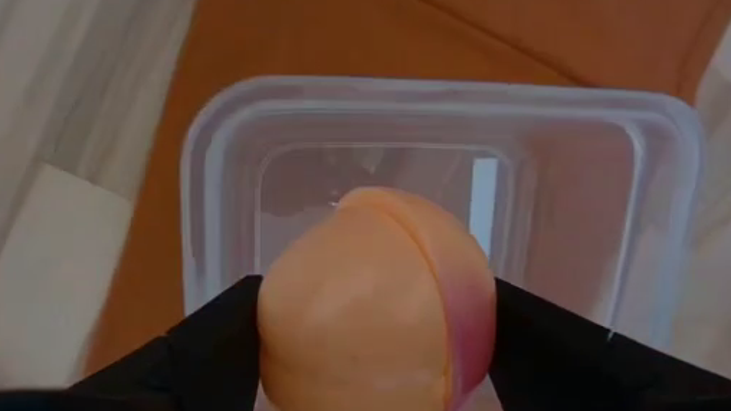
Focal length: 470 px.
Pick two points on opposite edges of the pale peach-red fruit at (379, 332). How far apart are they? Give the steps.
Actual size ~ 4.4 cm
Opposite edges: (272, 265), (471, 389)
Size in pixels = sqrt((471 - 272)**2 + (389 - 265)**2) = 234 px
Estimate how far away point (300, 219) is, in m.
0.202
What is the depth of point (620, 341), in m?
0.072
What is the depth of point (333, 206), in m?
0.203
